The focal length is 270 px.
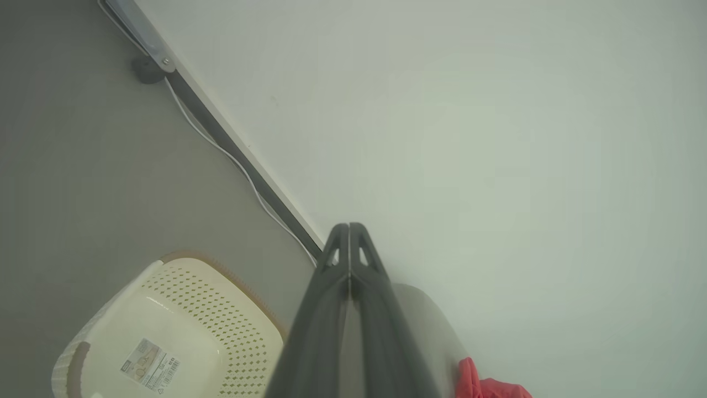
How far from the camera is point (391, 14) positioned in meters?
0.51

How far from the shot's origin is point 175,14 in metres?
0.56

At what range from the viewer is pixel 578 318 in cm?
90.5

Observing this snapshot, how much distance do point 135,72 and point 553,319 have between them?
1.43 metres

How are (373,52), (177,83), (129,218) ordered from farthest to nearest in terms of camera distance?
(177,83) → (373,52) → (129,218)

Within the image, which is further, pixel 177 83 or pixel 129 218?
pixel 177 83

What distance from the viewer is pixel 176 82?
0.64 meters

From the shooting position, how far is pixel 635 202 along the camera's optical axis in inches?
25.24

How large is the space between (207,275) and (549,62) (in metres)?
0.74

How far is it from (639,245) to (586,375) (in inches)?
30.88

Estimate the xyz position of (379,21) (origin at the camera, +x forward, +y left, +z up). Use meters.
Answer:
(0.518, -0.050, 0.371)

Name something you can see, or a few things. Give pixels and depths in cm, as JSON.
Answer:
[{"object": "basket", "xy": [183, 326], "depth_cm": 47.9}, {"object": "seat", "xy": [425, 314], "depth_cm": 69.5}]

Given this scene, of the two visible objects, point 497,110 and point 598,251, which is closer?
point 497,110

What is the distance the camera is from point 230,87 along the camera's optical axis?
643mm

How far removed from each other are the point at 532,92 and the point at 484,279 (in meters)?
0.58

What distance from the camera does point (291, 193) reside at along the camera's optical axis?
80.5cm

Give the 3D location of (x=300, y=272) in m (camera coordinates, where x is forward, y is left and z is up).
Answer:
(0.841, 0.168, -0.192)

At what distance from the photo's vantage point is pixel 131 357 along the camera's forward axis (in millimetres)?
396
